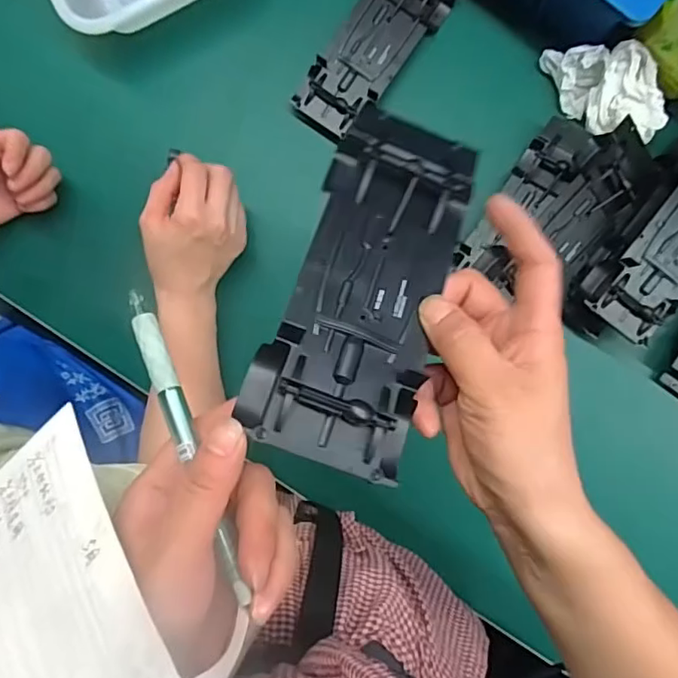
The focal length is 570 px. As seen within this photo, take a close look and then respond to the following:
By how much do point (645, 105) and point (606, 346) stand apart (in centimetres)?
21.3

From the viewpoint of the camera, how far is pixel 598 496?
595 millimetres

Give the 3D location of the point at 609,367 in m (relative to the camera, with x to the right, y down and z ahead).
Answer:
(0.259, 0.027, 0.545)

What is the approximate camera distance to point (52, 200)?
54.1 cm

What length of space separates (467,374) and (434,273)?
60mm

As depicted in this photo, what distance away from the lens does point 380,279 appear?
273 mm

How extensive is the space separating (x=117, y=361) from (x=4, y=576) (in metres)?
0.397

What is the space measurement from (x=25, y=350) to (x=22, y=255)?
104 millimetres

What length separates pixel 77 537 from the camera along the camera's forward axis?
213 millimetres

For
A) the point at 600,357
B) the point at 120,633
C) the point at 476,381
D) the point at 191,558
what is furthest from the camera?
the point at 600,357

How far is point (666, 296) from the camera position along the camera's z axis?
480mm

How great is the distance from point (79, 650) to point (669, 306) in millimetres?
484

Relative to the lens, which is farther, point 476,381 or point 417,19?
point 417,19

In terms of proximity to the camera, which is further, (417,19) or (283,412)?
(417,19)

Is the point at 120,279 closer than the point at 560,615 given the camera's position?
No

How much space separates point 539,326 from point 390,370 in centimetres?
6.9

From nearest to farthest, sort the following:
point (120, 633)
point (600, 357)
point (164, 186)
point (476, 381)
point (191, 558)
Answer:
point (120, 633), point (191, 558), point (476, 381), point (164, 186), point (600, 357)

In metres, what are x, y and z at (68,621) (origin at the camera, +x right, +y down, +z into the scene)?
(-0.096, 0.100, 0.201)

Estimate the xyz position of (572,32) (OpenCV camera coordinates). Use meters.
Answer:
(0.205, -0.270, 0.500)

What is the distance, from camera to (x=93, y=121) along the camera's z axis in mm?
581

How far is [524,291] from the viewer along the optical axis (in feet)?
0.882

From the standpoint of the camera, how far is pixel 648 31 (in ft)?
1.542

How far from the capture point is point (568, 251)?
48.9cm
